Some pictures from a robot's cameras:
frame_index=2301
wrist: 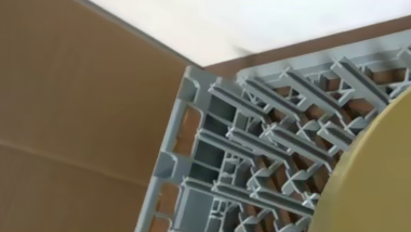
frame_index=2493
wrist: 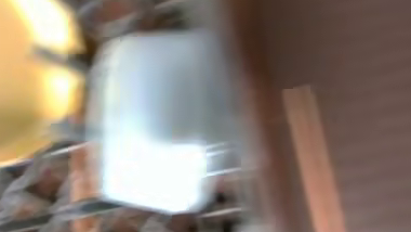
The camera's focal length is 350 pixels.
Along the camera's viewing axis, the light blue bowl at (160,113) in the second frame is 18 cm out.
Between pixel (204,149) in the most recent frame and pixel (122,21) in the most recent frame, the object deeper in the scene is pixel (122,21) in the most recent frame.
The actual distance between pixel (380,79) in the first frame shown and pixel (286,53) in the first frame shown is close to 16 cm.
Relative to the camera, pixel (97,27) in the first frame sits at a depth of 52 cm.
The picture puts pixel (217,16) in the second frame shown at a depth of 32 cm.
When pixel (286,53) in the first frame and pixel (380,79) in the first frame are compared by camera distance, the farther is pixel (286,53) in the first frame.
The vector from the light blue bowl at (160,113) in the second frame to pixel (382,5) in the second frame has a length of 23 cm.
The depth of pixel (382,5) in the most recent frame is 30 cm.
